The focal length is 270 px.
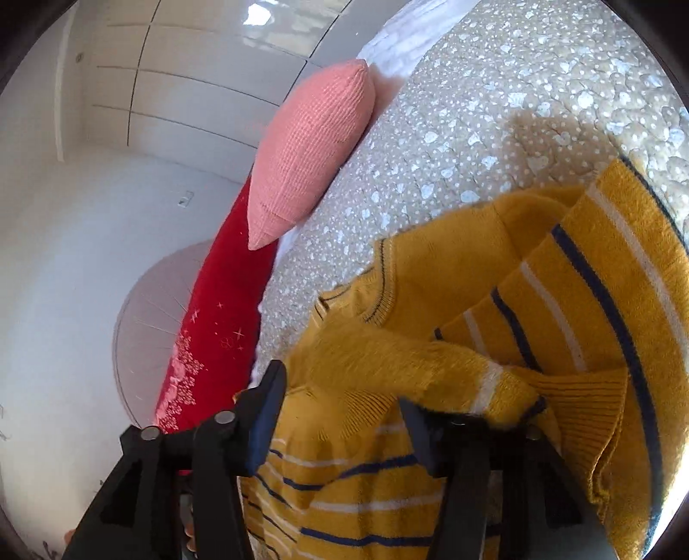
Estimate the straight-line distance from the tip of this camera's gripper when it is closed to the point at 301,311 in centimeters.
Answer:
27.7

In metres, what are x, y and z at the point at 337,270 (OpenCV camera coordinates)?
(-0.003, -0.032, 0.324)

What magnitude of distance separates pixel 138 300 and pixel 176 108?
1552mm

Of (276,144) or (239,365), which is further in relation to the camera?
(239,365)

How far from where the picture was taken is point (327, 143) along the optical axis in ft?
1.262

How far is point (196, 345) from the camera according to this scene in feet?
1.892

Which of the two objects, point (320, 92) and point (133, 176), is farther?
point (133, 176)

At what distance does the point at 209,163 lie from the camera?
76.99 inches

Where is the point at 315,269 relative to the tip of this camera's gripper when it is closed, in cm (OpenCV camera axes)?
(-3.8, -7.6, 26.6)

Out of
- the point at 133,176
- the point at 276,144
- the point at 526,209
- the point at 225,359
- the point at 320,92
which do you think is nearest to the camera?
the point at 526,209

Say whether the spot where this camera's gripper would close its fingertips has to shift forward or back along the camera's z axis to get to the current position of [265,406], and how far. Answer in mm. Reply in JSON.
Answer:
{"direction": "back", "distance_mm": 49}

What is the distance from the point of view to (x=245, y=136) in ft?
5.857

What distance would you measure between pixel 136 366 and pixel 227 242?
3.335 feet

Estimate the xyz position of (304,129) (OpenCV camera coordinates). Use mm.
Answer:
(-58, -270, 365)

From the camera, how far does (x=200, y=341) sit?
58.2cm

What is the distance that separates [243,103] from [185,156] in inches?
29.75

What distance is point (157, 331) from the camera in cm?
127.2

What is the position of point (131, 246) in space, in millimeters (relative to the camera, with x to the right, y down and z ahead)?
(-1445, -344, 1389)

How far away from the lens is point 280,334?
1.511 feet

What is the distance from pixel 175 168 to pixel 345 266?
243.5 centimetres

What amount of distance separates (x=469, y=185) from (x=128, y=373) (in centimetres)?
161.9

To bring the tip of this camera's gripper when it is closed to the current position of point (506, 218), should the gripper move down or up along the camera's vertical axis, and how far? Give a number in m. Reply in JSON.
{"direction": "up", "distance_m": 0.076}

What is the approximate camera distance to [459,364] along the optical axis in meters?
0.073

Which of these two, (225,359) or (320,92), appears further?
(225,359)

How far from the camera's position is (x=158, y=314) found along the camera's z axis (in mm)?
1322

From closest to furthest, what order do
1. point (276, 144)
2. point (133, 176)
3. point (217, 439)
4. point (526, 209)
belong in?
1. point (217, 439)
2. point (526, 209)
3. point (276, 144)
4. point (133, 176)

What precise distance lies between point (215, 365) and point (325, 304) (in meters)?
0.423
